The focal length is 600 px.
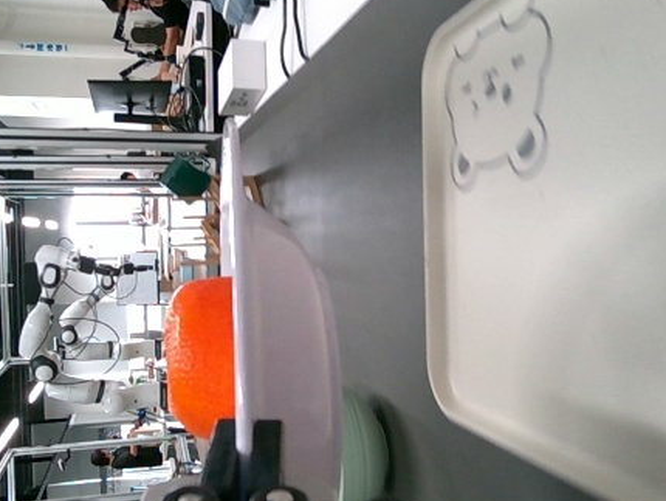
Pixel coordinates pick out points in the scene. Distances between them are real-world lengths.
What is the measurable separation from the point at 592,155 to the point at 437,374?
19.9 cm

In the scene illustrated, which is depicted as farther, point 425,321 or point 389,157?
point 389,157

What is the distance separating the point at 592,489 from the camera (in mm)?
303

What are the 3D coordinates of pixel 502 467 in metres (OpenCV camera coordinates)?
(0.103, 0.133, 0.375)

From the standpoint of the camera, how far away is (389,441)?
54.3cm

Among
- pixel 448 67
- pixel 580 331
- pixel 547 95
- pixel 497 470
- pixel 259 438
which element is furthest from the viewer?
pixel 448 67

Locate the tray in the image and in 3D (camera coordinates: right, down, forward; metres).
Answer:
[612,267], at (0.128, 0.008, 0.288)

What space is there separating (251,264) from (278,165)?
0.801 m

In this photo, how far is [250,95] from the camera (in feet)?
3.672

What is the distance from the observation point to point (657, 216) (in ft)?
0.865

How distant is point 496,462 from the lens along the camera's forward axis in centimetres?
38.3

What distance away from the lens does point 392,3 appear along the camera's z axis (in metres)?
0.536

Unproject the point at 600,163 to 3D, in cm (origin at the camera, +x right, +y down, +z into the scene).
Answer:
(12.5, -4.1, 29.5)

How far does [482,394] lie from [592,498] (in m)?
0.100

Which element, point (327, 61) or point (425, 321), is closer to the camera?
point (425, 321)

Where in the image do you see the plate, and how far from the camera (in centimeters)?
(282, 328), 17.7 centimeters

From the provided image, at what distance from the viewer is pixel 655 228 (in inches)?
10.41

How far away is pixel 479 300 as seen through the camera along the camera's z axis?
39.7cm

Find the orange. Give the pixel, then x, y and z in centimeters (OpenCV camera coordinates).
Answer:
(202, 357), at (-4.7, 3.8, 21.0)

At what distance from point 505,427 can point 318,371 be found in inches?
9.14
